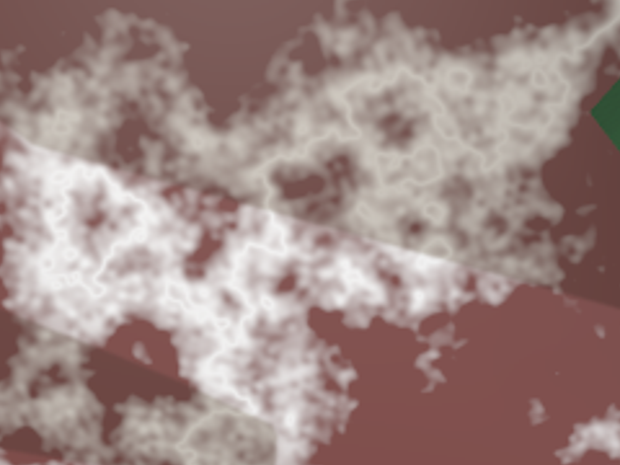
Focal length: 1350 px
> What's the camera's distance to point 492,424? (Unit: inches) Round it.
7 inches
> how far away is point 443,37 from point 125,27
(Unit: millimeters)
36 millimeters
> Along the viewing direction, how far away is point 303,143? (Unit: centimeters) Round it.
16 centimeters
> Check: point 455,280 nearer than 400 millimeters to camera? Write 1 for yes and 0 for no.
1
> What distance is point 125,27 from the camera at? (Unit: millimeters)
156 millimeters
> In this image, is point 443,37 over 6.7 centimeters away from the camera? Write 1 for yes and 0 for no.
1
